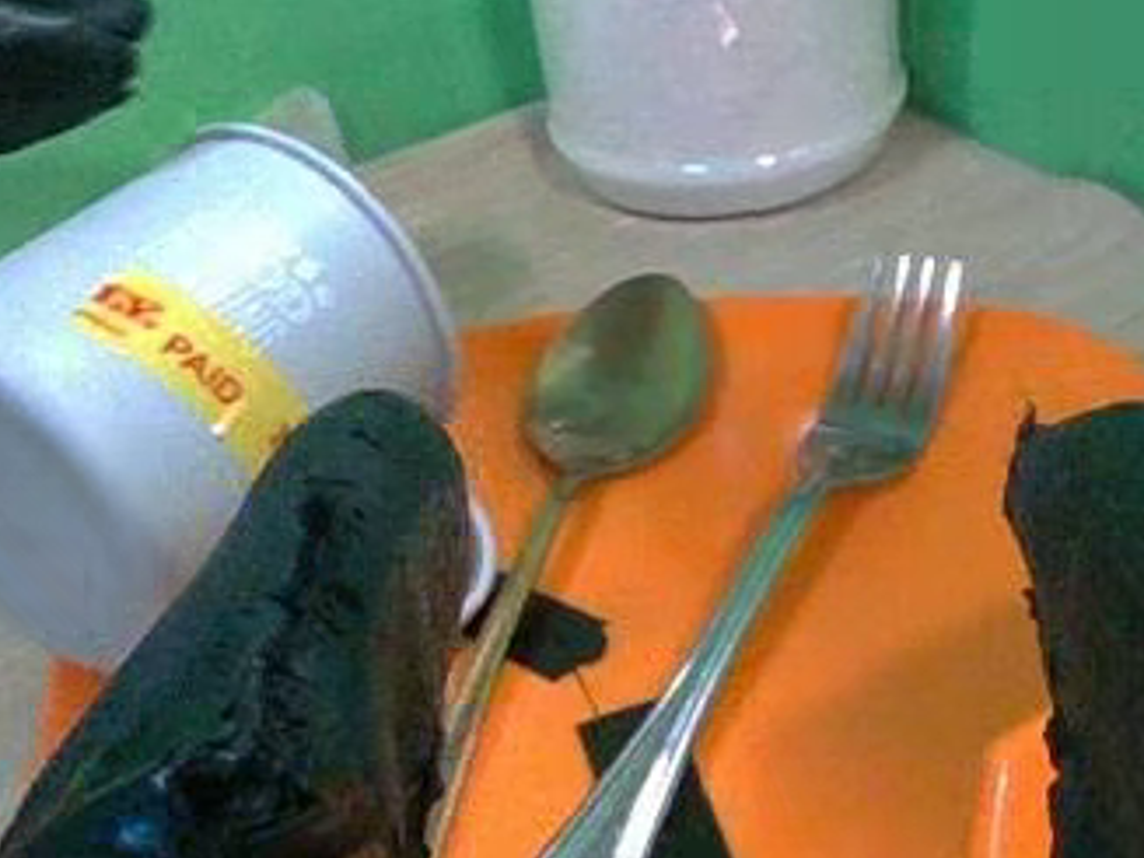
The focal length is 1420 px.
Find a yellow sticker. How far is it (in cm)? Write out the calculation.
Location: (141, 316)
Opposite edges: (171, 387), (226, 323)
Apparent span = sqrt((226 - 171)**2 + (387 - 323)**2) = 84 px
Real span ~ 1.5 cm
Distance = focal length * real span / apparent span = 1420 * 1.5 / 84 = 25.4 cm
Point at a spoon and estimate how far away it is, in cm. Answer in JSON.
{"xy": [617, 393], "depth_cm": 31.8}
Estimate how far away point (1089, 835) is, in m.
0.087
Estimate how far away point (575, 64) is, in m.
0.406
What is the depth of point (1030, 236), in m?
0.381
